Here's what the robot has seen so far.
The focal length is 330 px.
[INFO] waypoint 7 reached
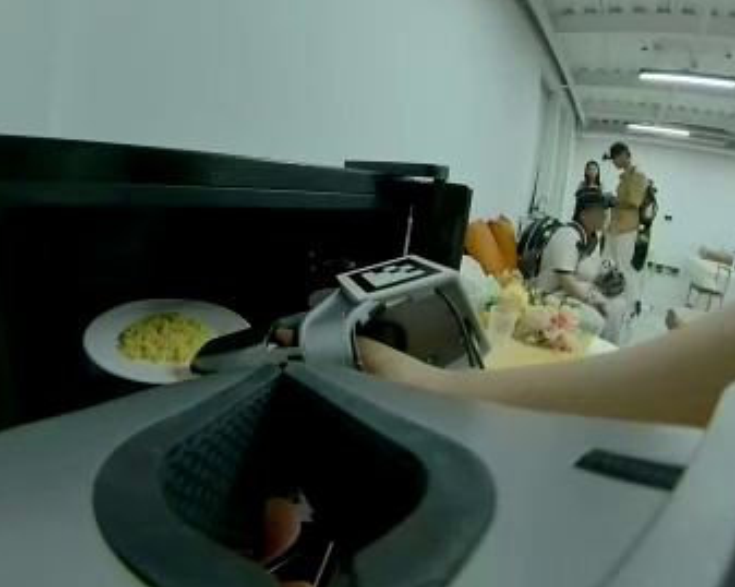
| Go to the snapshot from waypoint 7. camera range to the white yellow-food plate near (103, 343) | 0.220 meters |
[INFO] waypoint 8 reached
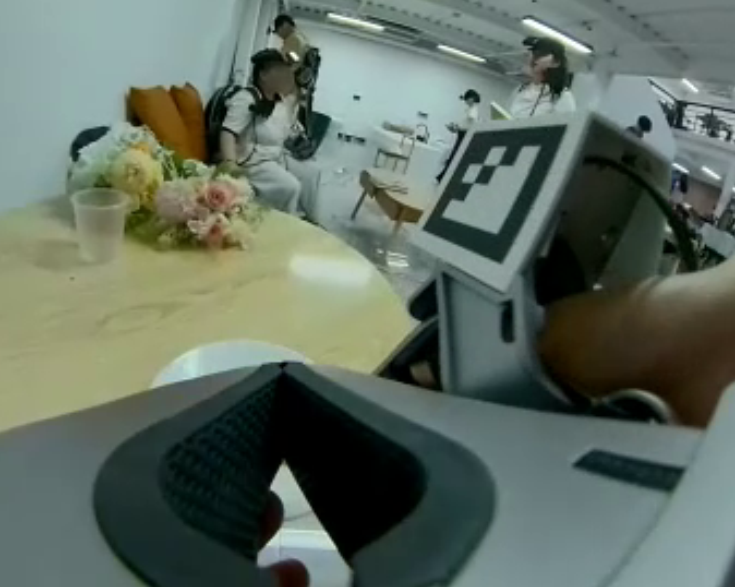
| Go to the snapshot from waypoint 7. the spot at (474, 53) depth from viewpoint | 1.662 meters |
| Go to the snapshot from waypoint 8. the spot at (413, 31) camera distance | 3.863 meters |
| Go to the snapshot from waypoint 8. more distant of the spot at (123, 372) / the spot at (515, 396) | the spot at (123, 372) |
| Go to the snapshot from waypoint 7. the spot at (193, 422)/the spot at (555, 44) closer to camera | the spot at (193, 422) |
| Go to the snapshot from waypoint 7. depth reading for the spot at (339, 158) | 1.079 meters |
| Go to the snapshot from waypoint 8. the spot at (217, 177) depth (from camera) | 0.413 meters |
